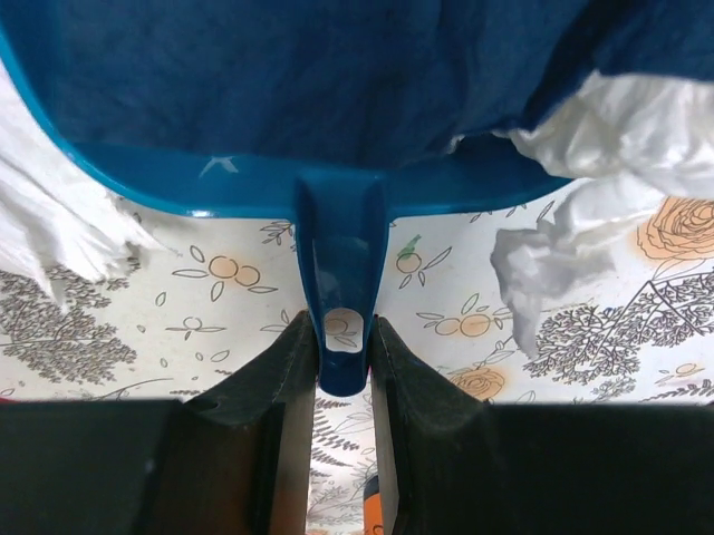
Is the point at (464, 279) more distant from the camera than 10 cm?

yes

How much distance separates the camera from the point at (556, 158) in centimetres? Roughly is fine.

9

The point at (523, 332) nearer to the lens than the point at (327, 178)?

no

ok so the point at (58, 298) and the blue dustpan at (223, 190), which one is further away from the camera in this shot

point at (58, 298)

What's the camera's distance to the point at (121, 208) in centimetres? Roughly is fine.

12

Distance from the blue dustpan at (223, 190) to the point at (327, 178) in centimetres? Roughly is fine.

2

